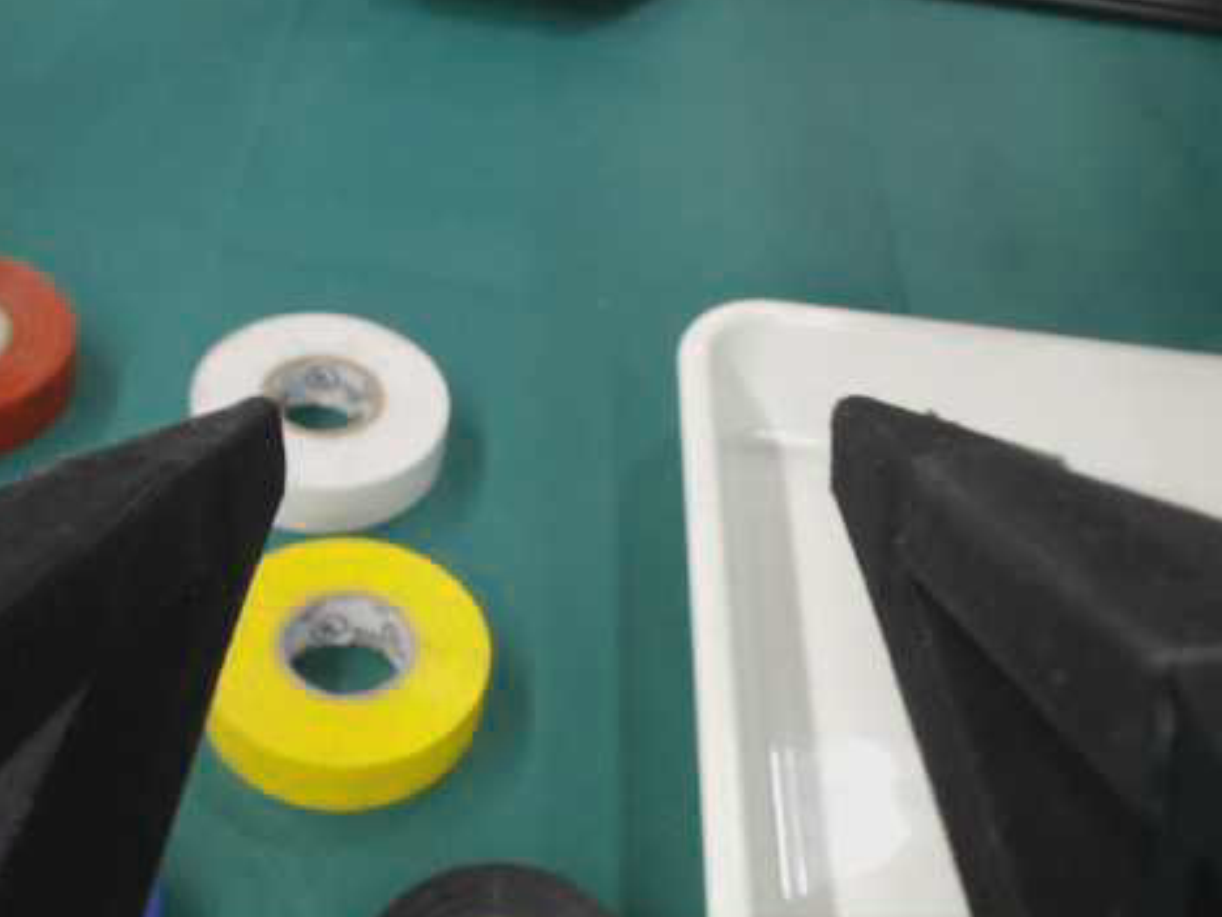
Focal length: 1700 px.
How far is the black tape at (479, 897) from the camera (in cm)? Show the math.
True span ~ 4.5 cm
Edges: (395, 898), (591, 898)
Span in the image = 591 - 395 = 196 px
Depth = focal length * true span / span in the image = 1700 * 4.5 / 196 = 39.0 cm
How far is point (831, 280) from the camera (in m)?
0.607
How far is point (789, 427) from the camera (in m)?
0.536
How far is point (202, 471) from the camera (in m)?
0.132
